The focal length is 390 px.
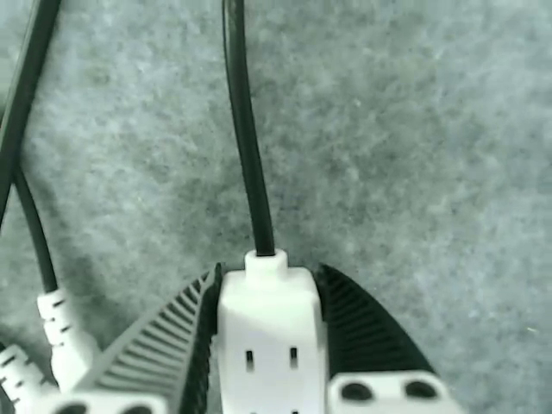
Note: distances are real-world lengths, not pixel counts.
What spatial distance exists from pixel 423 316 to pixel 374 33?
8.6 centimetres

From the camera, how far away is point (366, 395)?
0.071m

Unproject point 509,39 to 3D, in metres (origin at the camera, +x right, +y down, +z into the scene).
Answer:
(0.061, -0.041, 0.098)

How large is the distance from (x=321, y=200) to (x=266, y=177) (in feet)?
0.056

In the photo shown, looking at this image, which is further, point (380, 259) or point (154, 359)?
point (380, 259)

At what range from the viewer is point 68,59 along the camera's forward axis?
0.317 ft

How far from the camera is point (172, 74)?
0.099 metres

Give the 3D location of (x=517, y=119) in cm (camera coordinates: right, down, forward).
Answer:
(6.7, -2.2, 10.6)

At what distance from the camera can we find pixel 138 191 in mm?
106

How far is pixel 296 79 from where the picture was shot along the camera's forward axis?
101mm

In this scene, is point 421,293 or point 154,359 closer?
point 154,359

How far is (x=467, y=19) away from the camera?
0.315ft

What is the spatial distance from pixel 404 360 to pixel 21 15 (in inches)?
4.57

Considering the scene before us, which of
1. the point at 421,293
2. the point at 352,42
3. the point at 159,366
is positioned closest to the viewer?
the point at 159,366

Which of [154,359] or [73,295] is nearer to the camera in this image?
[154,359]

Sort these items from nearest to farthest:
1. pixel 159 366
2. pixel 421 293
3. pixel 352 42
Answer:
pixel 159 366
pixel 352 42
pixel 421 293

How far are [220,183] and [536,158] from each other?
8.9cm

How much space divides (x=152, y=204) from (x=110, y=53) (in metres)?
0.039

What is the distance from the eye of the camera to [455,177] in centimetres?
11.0

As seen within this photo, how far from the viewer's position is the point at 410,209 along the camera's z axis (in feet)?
0.368

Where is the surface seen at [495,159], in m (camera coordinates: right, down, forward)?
(0.063, -0.012, 0.109)

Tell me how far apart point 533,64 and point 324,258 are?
0.245 feet

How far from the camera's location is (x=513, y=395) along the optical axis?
13.8cm
